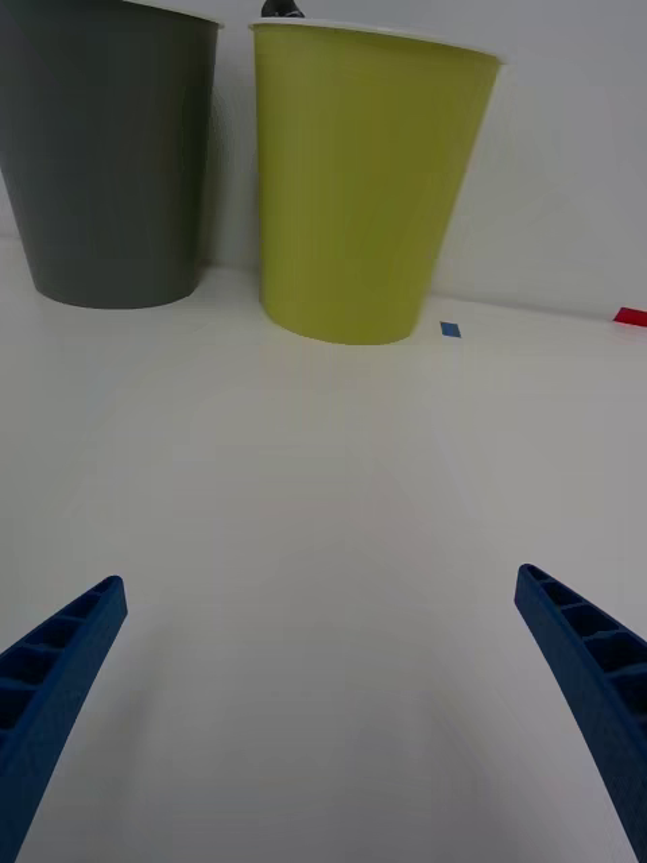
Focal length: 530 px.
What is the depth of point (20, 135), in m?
0.400
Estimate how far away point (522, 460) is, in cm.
35.5
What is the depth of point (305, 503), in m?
0.292
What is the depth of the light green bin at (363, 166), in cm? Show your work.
Actual size ≈ 22.8 cm
Edge pixels: (330, 340), (378, 29)
Size in the image = √((378 - 330)² + (340 - 29)²) = 315 px
Depth = focal length · actual size / size in the image = 530 · 22.8 / 315 = 38.4 cm
